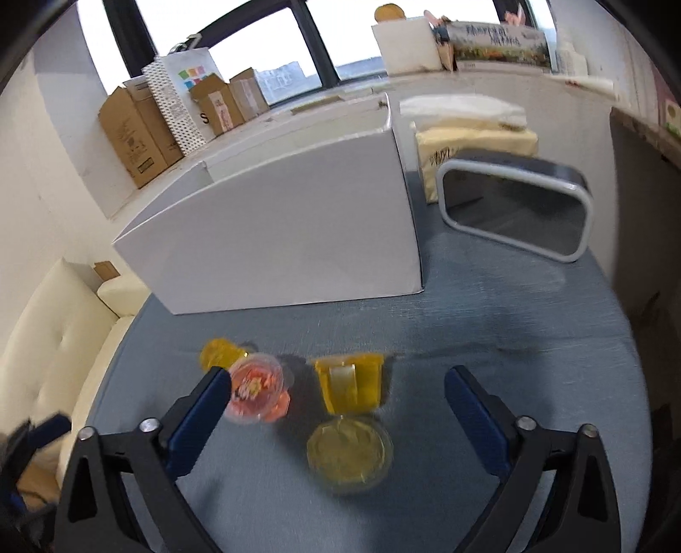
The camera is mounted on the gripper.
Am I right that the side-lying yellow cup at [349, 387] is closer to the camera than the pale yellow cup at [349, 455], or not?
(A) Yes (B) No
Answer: B
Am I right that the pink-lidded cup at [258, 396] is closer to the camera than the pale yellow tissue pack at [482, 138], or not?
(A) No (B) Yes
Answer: B
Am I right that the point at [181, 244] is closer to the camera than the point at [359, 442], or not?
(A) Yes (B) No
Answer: B
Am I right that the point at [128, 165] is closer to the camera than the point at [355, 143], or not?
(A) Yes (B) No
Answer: B
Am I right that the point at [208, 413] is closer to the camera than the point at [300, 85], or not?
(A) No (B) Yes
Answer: B
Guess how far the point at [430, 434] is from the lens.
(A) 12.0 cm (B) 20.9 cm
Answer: A
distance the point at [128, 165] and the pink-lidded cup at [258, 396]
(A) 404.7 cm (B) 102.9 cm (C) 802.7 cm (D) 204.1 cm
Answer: B
